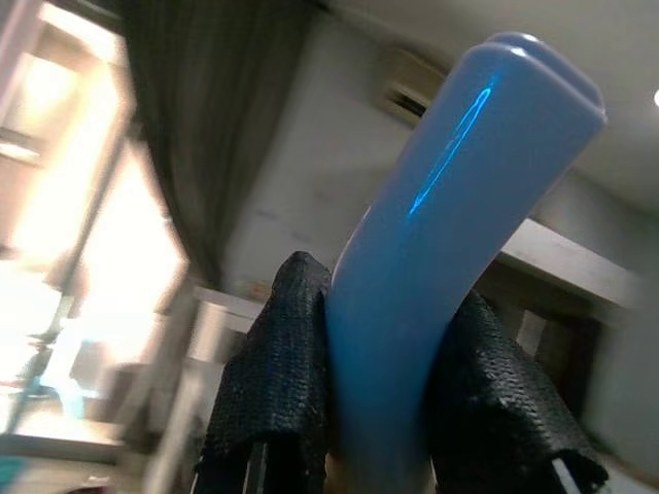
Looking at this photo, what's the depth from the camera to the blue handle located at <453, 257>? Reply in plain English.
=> Along the camera's viewing axis, the blue handle located at <453, 257> is 6.5 cm out.
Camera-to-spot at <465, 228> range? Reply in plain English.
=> The estimated depth of the spot at <465, 228> from the camera is 6.4 cm.
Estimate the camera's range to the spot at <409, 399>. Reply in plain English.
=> By my estimate, the spot at <409, 399> is 6.8 cm from the camera.
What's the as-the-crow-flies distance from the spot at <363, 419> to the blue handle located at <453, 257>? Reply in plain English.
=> The real-world distance between the spot at <363, 419> and the blue handle located at <453, 257> is approximately 3.1 cm.
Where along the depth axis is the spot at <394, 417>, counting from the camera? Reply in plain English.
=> Along the camera's viewing axis, the spot at <394, 417> is 6.8 cm out.
